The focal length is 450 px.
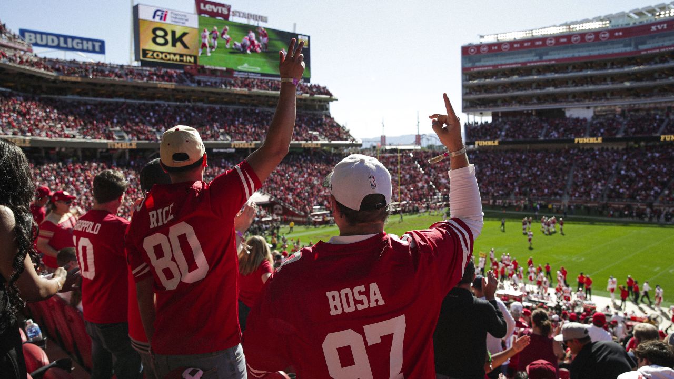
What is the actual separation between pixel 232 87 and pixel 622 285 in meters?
41.6

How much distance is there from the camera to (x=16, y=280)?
87.7 inches

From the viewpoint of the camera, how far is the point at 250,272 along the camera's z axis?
4.11 m

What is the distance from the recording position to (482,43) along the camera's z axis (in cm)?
5966

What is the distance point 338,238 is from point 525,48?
206 ft

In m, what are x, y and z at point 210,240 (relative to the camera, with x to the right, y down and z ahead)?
(-0.66, 0.26, 2.34)

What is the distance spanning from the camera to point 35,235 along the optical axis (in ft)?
7.79

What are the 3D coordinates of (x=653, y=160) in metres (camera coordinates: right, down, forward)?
(30.63, -2.78, 43.59)

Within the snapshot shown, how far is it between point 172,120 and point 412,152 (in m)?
30.0

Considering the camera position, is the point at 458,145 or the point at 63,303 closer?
the point at 458,145

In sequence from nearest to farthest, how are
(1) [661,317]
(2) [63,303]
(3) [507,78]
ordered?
(2) [63,303] < (1) [661,317] < (3) [507,78]

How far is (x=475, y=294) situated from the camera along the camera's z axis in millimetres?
4988

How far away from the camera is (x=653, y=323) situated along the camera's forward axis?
395 inches

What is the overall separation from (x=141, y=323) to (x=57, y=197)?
11.0 feet

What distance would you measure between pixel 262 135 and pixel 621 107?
139 ft

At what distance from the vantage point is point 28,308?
6.02 meters

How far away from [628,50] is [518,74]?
12273mm

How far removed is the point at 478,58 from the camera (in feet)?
196

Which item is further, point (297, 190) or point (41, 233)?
point (297, 190)

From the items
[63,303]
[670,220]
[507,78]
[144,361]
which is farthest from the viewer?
[507,78]

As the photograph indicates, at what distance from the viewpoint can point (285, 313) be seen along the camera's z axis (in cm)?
172

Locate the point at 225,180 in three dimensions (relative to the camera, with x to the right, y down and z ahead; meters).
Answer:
(-0.58, -0.05, 2.34)

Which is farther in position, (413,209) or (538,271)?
(413,209)
